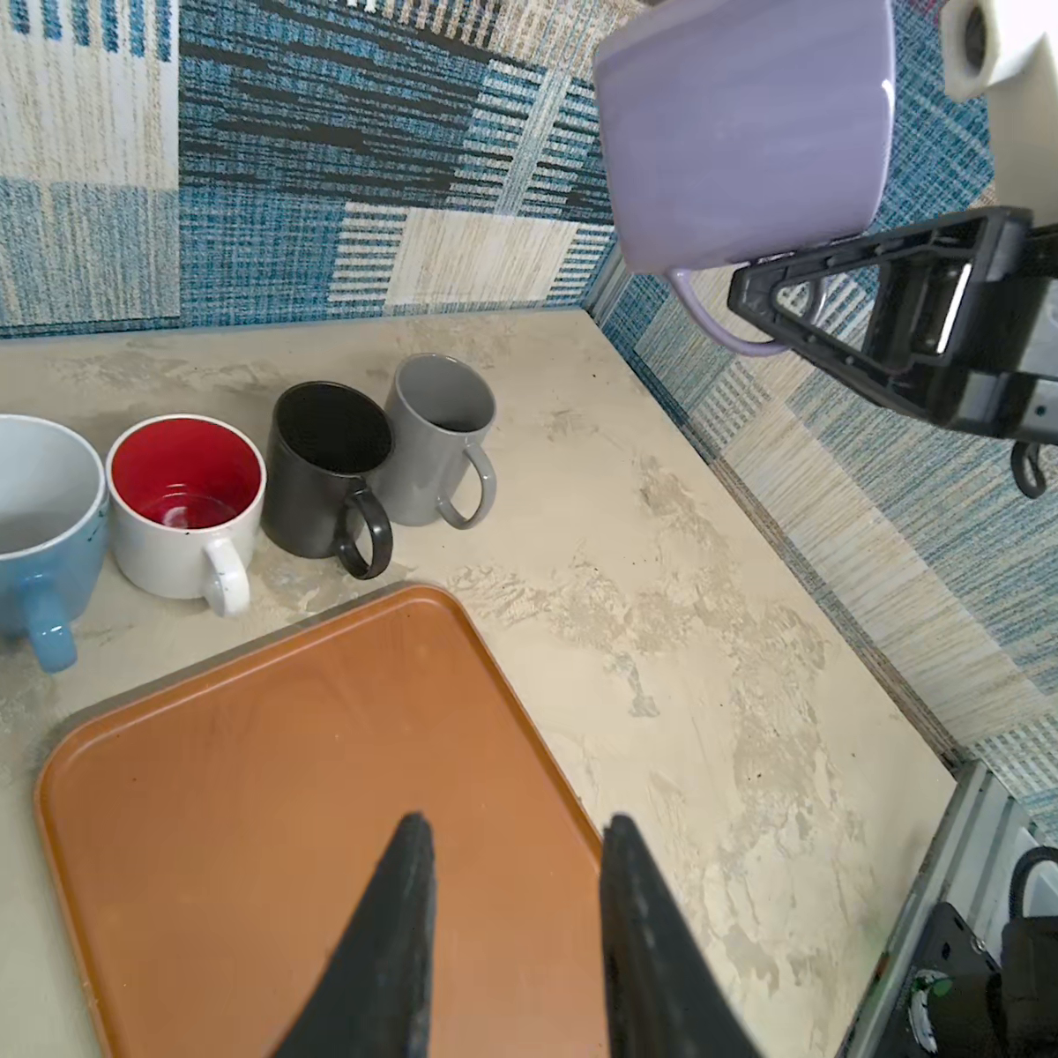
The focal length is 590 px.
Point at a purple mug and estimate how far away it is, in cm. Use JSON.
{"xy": [744, 93], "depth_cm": 18.6}
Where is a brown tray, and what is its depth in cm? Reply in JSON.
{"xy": [221, 802], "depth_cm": 33.7}
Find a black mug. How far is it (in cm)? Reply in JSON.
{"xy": [333, 438], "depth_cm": 45.1}
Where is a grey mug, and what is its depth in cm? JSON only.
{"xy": [427, 472], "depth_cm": 45.3}
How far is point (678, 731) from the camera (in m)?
0.511
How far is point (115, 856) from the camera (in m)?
0.305
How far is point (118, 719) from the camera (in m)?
0.334
